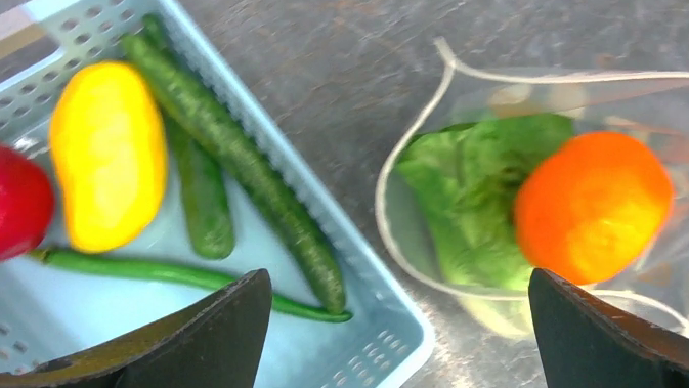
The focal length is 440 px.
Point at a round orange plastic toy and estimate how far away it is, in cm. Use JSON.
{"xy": [593, 203], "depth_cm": 18.9}
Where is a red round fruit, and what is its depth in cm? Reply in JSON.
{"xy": [8, 187], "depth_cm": 24.6}
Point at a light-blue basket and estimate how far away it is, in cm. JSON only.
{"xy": [45, 311], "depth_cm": 29.5}
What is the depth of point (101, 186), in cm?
26.5
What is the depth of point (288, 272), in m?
0.34
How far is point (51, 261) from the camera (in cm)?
28.6
